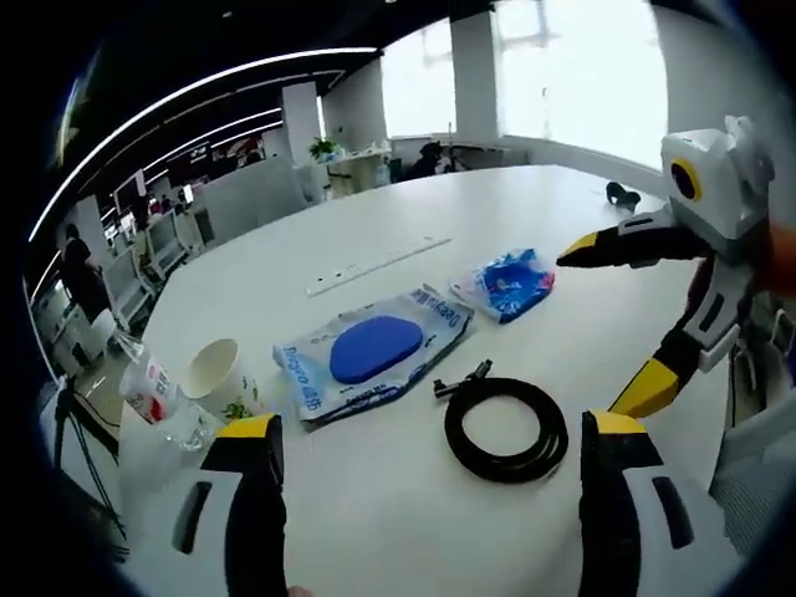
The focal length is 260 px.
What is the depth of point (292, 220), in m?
0.753
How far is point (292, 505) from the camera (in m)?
0.154
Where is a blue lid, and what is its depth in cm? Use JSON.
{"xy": [373, 351], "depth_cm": 27.8}
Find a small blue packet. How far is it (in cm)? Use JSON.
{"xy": [510, 281], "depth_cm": 35.6}
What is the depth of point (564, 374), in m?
0.243
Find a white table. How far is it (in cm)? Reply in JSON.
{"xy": [373, 212], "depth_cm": 70.5}
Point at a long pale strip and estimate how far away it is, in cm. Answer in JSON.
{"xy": [379, 265], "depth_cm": 45.0}
